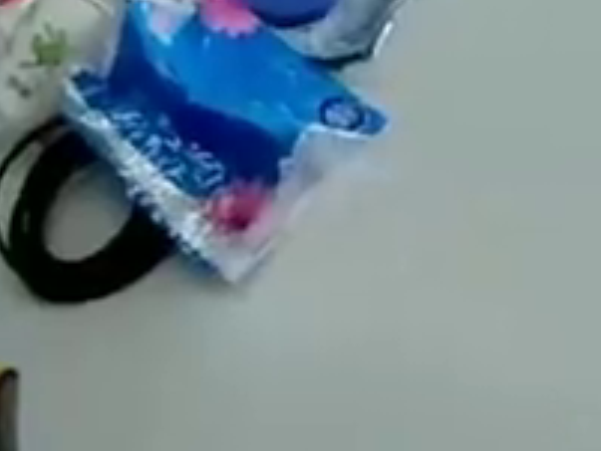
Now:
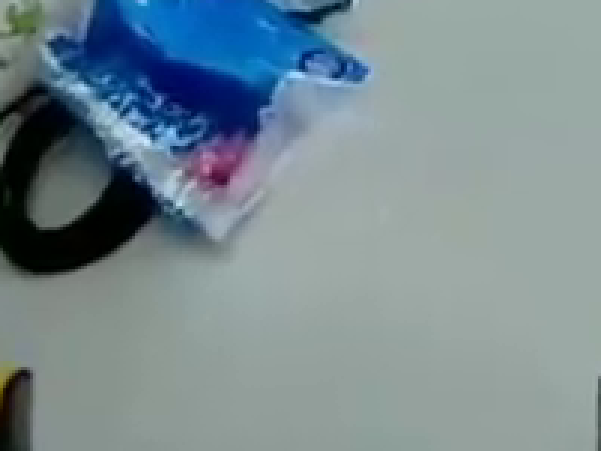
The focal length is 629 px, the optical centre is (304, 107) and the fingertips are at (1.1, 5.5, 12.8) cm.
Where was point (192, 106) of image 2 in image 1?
[213, 149]
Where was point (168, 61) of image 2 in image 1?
[191, 104]
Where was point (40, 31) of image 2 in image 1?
[64, 64]
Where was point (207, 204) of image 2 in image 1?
[224, 248]
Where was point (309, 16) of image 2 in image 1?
[330, 63]
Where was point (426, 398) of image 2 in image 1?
[429, 440]
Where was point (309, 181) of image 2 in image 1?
[326, 227]
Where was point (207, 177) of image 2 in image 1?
[225, 221]
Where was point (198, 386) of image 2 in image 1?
[210, 422]
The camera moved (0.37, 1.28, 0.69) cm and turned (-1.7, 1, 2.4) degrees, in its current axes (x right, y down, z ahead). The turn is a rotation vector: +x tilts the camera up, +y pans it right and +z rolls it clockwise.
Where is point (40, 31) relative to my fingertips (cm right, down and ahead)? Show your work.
Match in image 1: (64, 64)
Lens distortion: too large to triangulate
Depth ~ 31.4 cm
Right of the camera ~ -14.1 cm
Down from the camera ~ -4.1 cm
Offset = (right, down, depth) - fingertips = (-14.1, -4.1, 31.4) - (1.1, 5.5, 12.8) = (-15.2, -9.6, 18.6) cm
Between the fingers? no
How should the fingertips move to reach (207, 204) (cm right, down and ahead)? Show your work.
Match in image 1: (224, 248)
Lens distortion: small
Without the rotation = (224, 248) rotated by (1.7, -1, -2.4) degrees = (219, 232)
Disparity in y = 232 - 204 = 28 px
Pixels from centre = 232 - 107 = 125 px
Depth = (focal length * move down - pixels from centre * move ahead) / disparity = (629 * 1.28 - 125 * 0.69) / 28 = (805.12 - 86.25) / 28 = 718.87 / 28 = 25.7 cm
Right of the camera = (x - centre x) * depth / focal length = (207 - 304) * 25.7 / 629 = -4.0 cm
Down from the camera = (y - centre y) * depth / focal length = (204 - 107) * 25.7 / 629 = 4.0 cm
Offset = (right, down, depth) - fingertips = (-4.0, 4.0, 25.7) - (1.1, 5.5, 12.8) = (-5.1, -1.5, 12.9) cm
Between the fingers? no
